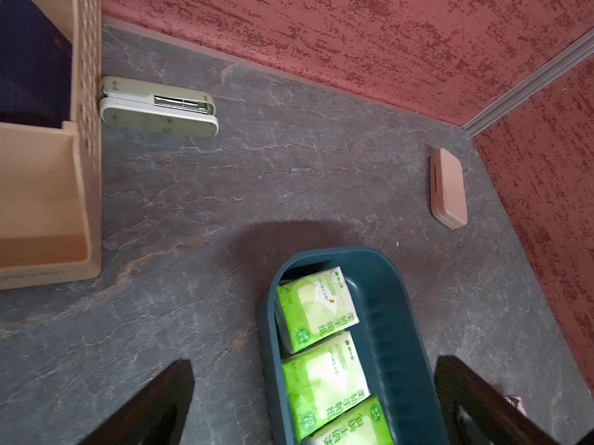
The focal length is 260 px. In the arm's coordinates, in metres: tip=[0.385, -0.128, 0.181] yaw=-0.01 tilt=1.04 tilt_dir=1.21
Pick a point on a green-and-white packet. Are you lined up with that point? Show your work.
Green-and-white packet: pixel (356, 434)
Where the gripper would land if lowered vertically: (219, 368)
Offset right in the picture ~ 0.102 m
Offset up in the picture ~ -0.045 m
Picture right, in the arm's axes = (cos(yaw), sin(yaw)) = (cos(-0.01), sin(-0.01)) = (1.000, -0.010)
Picture up, in the arm's axes = (-sin(yaw), cos(yaw)) = (0.010, 1.000)
Move = offset right * picture right + offset up * picture up = 0.102 * (1.000, -0.010) + (-0.045) * (0.010, 1.000) = (0.102, -0.046) m
Target = tip + move = (0.385, -0.128) + (0.102, -0.046) = (0.487, -0.174) m
Length of the move = sqrt(0.102**2 + (-0.046)**2) = 0.112 m
Lined up (within 0.02 m)? 0.112 >= 0.02, so no
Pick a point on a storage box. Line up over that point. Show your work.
Storage box: pixel (25, 171)
Where the gripper would land if lowered vertically: (219, 368)
Offset right in the picture ~ -0.149 m
Offset up in the picture ~ 0.106 m
Picture right, in the arm's axes = (cos(yaw), sin(yaw)) = (cos(-0.01), sin(-0.01)) = (1.000, -0.010)
Picture up, in the arm's axes = (-sin(yaw), cos(yaw)) = (0.010, 1.000)
Move = offset right * picture right + offset up * picture up = -0.149 * (1.000, -0.010) + 0.106 * (0.010, 1.000) = (-0.148, 0.107) m
Target = tip + move = (0.385, -0.128) + (-0.148, 0.107) = (0.237, -0.021) m
Length of the move = sqrt((-0.148)**2 + 0.107**2) = 0.183 m
Lined up to begin with (within 0.02 m)? 0.183 >= 0.02, so no
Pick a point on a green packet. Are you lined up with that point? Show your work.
Green packet: pixel (326, 384)
Where the gripper would land if lowered vertically: (219, 368)
Offset right in the picture ~ 0.074 m
Offset up in the picture ~ -0.011 m
Picture right, in the arm's axes = (cos(yaw), sin(yaw)) = (cos(-0.01), sin(-0.01)) = (1.000, -0.010)
Picture up, in the arm's axes = (-sin(yaw), cos(yaw)) = (0.010, 1.000)
Move = offset right * picture right + offset up * picture up = 0.074 * (1.000, -0.010) + (-0.011) * (0.010, 1.000) = (0.074, -0.012) m
Target = tip + move = (0.385, -0.128) + (0.074, -0.012) = (0.459, -0.140) m
Length of the move = sqrt(0.074**2 + (-0.012)**2) = 0.075 m
Lined up (within 0.02 m)? 0.075 >= 0.02, so no
